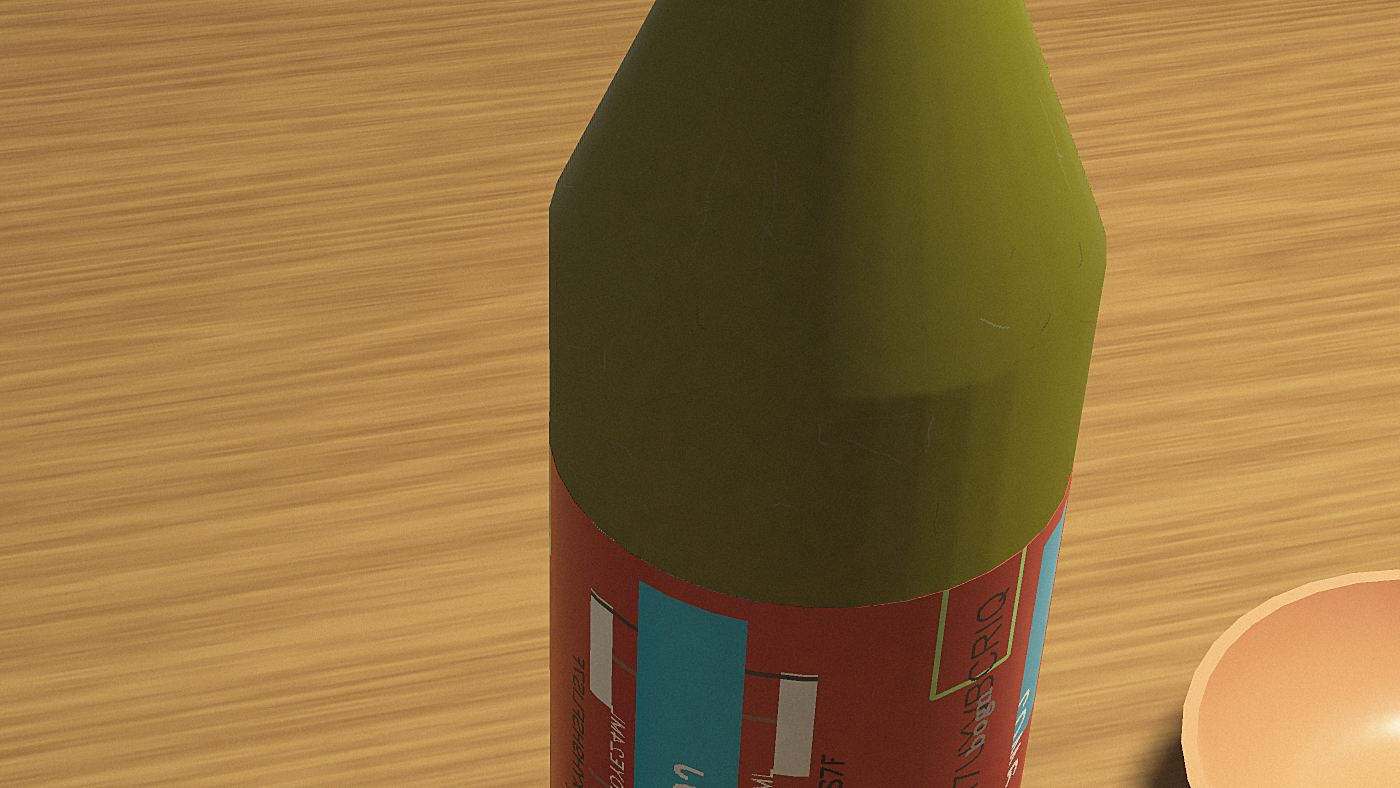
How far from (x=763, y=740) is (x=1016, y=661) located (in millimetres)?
40

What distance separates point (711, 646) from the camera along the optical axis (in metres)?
0.348

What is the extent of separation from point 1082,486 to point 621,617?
256mm

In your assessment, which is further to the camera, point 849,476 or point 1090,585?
point 1090,585

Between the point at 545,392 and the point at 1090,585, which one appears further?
the point at 545,392

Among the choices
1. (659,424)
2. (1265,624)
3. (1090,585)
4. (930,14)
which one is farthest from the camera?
(1090,585)

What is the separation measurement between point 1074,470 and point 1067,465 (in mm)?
245

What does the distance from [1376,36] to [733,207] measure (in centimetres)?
49.1

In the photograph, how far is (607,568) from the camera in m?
0.353

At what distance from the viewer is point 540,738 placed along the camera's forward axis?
0.524 m

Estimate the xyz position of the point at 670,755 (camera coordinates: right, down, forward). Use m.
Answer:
(-0.004, 0.052, 0.365)

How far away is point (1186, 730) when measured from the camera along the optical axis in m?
0.493

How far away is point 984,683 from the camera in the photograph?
36.2 cm

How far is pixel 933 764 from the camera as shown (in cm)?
36.6

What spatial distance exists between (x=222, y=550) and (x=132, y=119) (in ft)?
0.591

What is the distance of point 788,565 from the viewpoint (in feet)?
1.101

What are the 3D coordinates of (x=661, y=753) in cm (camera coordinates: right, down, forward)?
(-0.6, 5.2, 36.6)

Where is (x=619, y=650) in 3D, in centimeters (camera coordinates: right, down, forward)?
(-1.1, 3.6, 36.0)

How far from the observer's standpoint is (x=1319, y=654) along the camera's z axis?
52.8cm

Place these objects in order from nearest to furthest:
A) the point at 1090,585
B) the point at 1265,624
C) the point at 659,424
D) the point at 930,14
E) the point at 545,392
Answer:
the point at 930,14
the point at 659,424
the point at 1265,624
the point at 1090,585
the point at 545,392

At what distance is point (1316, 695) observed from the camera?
526 mm

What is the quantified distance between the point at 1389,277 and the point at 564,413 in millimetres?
370
